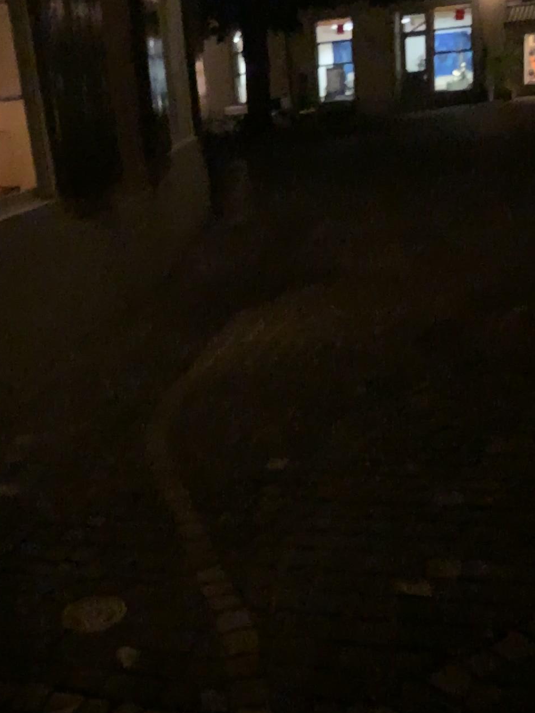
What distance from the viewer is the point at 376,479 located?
3.22m

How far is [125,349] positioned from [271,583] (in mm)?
2385

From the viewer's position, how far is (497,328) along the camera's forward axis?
477 cm

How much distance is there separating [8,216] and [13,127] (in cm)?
58

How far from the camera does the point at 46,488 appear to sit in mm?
3388

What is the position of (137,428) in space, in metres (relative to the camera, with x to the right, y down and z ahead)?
(-0.56, 0.31, 3.86)

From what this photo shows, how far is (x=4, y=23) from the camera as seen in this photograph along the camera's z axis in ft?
15.3

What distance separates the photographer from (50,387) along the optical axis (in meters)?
4.23

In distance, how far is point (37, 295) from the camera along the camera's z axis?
14.9ft

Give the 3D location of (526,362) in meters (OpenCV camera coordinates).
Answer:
(1.22, 0.03, 4.25)

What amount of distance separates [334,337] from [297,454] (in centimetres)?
147

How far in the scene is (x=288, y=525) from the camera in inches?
117

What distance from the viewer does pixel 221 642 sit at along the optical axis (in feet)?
7.84

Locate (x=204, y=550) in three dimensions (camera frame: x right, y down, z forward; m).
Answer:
(-0.20, 0.63, 2.86)

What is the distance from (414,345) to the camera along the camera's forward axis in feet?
15.2
